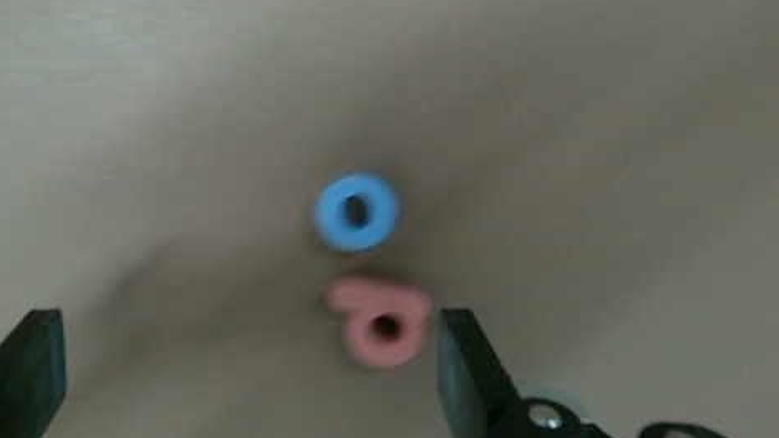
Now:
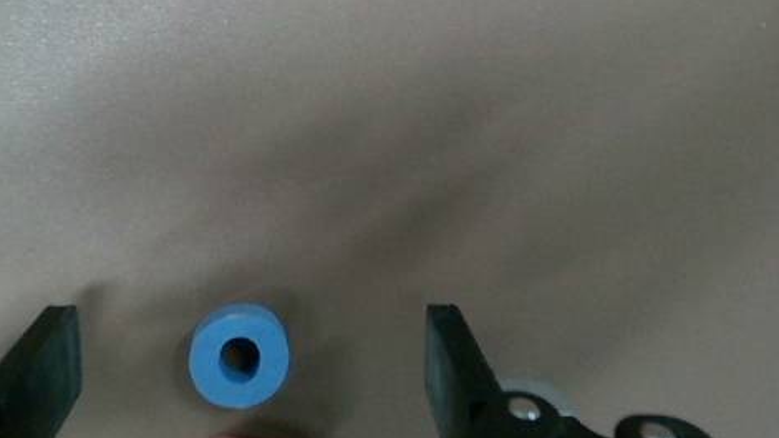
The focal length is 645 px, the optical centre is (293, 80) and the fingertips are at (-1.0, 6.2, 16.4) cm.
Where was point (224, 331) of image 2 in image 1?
[338, 192]
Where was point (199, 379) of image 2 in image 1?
[326, 231]
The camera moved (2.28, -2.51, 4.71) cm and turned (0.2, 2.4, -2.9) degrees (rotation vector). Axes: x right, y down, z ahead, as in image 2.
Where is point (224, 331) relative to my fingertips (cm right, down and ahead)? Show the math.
Same point in image 1: (338, 192)
Lens distortion: small
With the camera's turn undone = (338, 192) rotated by (-0.2, -2.4, 2.9) degrees = (305, 196)
Parallax in y = 196 - 331 = -135 px
Pixels from centre = 196 - 80 = 116 px
Depth = (focal length × move down - pixels from centre × move ahead) / parallax = (645 × (-2.51) - 116 × 4.71) / (-135) = (-1618.95 - 546.36) / (-135) = -2165.31 / (-135) = 16.0 cm
Right of the camera = (x - centre x) × depth / focal length = (224 - 293) × 16.0 / 645 = -1.7 cm
Down from the camera = (y - centre y) × depth / focal length = (331 - 80) × 16.0 / 645 = 6.2 cm
Offset = (right, down, depth) - fingertips = (-1.7, 6.2, 16.0) - (-1.0, 6.2, 16.4) = (-0.7, 0.0, -0.4) cm
Between the fingers? yes
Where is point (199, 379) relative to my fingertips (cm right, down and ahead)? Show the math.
Same point in image 1: (326, 231)
Lens distortion: small
With the camera's turn undone = (326, 231) rotated by (-0.2, -2.4, 2.9) degrees = (291, 234)
Parallax in y = 234 - 379 = -145 px
Pixels from centre = 234 - 80 = 154 px
Depth = (focal length × move down - pixels from centre × move ahead) / parallax = (645 × (-2.51) - 154 × 4.71) / (-145) = (-1618.95 - 725.34) / (-145) = -2344.29 / (-145) = 16.2 cm
Right of the camera = (x - centre x) × depth / focal length = (199 - 293) × 16.2 / 645 = -2.4 cm
Down from the camera = (y - centre y) × depth / focal length = (379 - 80) × 16.2 / 645 = 7.5 cm
Offset = (right, down, depth) - fingertips = (-2.4, 7.5, 16.2) - (-1.0, 6.2, 16.4) = (-1.4, 1.3, -0.2) cm
Between the fingers? maybe
